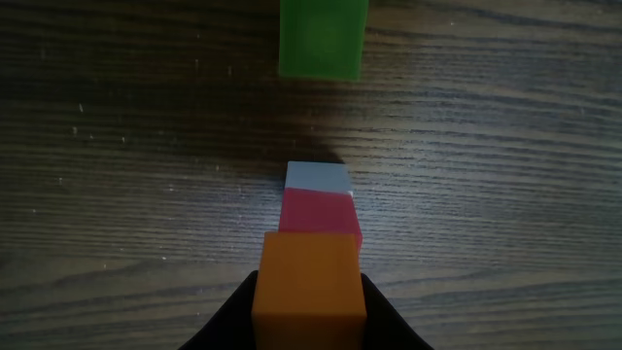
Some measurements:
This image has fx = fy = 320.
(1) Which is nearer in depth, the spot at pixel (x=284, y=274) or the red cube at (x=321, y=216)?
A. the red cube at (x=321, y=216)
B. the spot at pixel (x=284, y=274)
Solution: B
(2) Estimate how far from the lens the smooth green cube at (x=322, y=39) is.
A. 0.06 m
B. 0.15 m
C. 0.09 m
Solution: C
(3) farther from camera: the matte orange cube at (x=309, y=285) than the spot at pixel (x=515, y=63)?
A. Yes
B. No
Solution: B
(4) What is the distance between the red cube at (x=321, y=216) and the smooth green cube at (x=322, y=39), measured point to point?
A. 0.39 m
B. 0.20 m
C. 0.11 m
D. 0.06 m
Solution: D
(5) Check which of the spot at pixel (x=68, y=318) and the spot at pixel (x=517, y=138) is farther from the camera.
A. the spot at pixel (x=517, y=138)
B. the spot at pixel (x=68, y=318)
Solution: B
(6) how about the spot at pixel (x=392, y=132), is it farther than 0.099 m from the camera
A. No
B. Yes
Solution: B
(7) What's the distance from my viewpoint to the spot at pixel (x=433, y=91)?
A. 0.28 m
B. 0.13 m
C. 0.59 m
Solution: B
